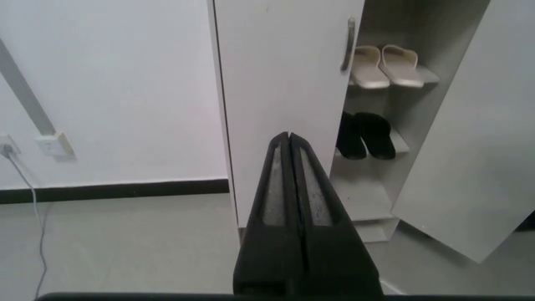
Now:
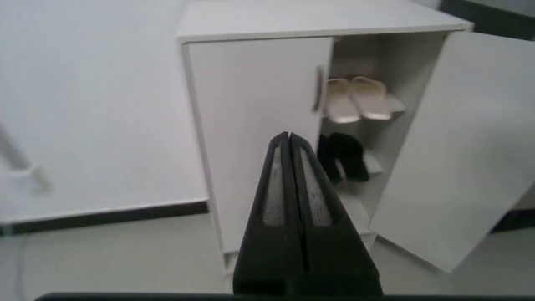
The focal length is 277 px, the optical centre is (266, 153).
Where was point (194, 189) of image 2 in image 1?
[215, 167]
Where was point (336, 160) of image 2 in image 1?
[360, 137]
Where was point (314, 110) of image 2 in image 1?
[343, 70]
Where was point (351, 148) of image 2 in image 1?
[377, 126]
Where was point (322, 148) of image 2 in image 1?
[345, 124]
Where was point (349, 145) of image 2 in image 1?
[374, 124]
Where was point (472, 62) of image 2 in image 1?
[521, 18]
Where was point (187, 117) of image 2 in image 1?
[210, 88]
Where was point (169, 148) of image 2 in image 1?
[190, 121]
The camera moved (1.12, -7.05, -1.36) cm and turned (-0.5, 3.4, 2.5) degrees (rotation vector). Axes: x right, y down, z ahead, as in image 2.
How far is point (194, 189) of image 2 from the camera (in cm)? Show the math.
Match in image 1: (215, 167)
Lens distortion: small
With the camera's turn undone = (215, 167) rotated by (0.5, -3.4, -2.5) degrees = (198, 167)
Shift in y = 167 − 189 = -22 px
Pixels from centre = 167 − 153 = 14 px
Depth = (focal length × move down − pixels from centre × move ahead) / shift = (277 × (-7.05) − 14 × (-1.36)) / (-22) = (-1952.85 − (-19.04)) / (-22) = -1933.81 / (-22) = 87.9 cm
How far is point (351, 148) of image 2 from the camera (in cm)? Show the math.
Match in image 1: (377, 126)
Lens distortion: small
With the camera's turn undone = (377, 126) rotated by (0.5, -3.4, -2.5) degrees = (357, 120)
Shift in y = 120 − 148 = -28 px
Pixels from centre = 120 − 153 = -33 px
Depth = (focal length × move down − pixels from centre × move ahead) / shift = (277 × (-7.05) − (-33) × (-1.36)) / (-28) = (-1952.85 − 44.88) / (-28) = -1997.73 / (-28) = 71.3 cm
